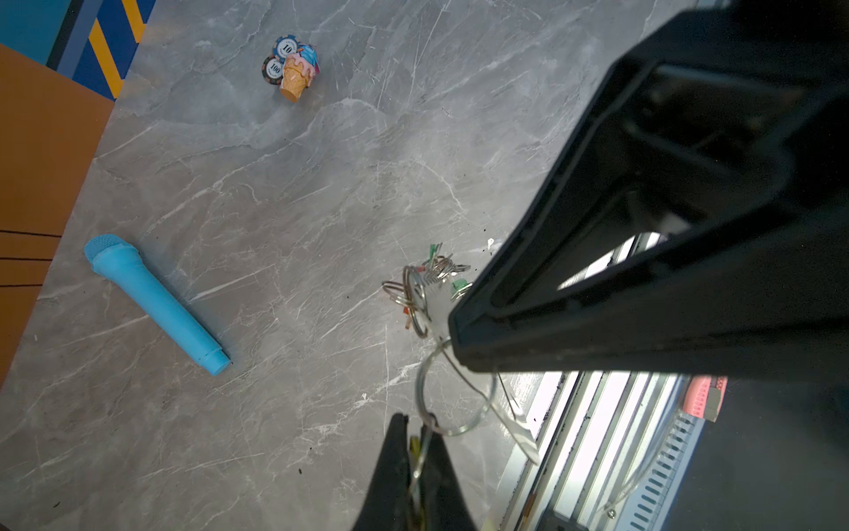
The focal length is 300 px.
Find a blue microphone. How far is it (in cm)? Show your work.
Position in the image: (156, 303)
Endpoints: (92, 239), (230, 363)
Size in pixels = sqrt((230 - 92)**2 + (363 - 239)**2) = 186 px
Real size ~ 23.3 cm
Depth = focal length * real size / size in pixels = 300 * 23.3 / 186 = 37.6 cm
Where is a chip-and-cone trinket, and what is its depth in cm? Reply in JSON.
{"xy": [294, 68], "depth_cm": 37.7}
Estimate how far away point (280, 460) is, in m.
0.399
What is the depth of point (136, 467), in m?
0.419
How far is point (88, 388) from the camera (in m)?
0.430
